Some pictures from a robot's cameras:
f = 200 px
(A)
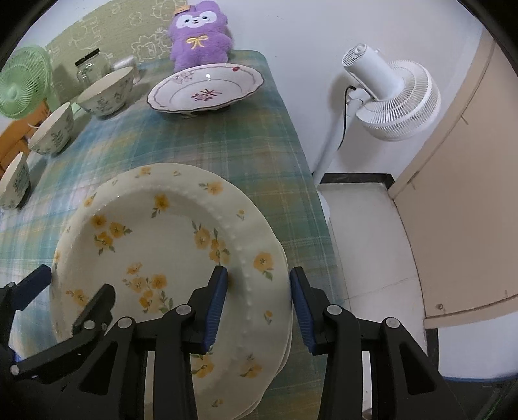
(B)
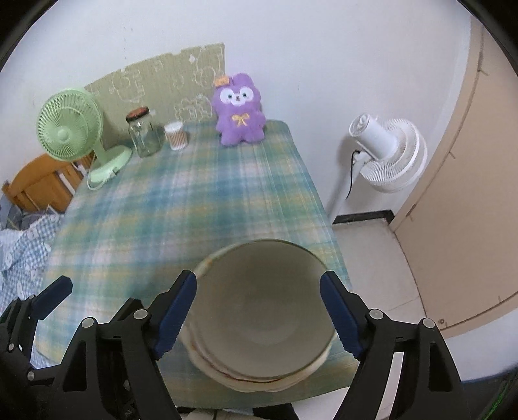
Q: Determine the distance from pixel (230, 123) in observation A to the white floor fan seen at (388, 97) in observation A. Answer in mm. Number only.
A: 431
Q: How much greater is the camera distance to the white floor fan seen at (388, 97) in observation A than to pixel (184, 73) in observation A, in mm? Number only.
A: 88
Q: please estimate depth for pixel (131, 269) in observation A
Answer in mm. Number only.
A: 136
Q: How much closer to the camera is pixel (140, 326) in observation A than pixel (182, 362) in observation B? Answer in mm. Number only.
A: 154
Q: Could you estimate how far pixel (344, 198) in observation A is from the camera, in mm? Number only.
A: 1041
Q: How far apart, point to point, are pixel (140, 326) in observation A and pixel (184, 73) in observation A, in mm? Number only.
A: 372
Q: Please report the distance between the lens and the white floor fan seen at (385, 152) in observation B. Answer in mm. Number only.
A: 515
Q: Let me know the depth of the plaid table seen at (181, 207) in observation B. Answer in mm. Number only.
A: 387
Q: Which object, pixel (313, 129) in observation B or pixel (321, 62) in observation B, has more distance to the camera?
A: pixel (313, 129) in observation B
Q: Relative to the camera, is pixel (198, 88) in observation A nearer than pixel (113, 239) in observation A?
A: no
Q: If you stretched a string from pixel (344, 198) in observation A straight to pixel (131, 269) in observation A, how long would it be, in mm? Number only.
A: 1092
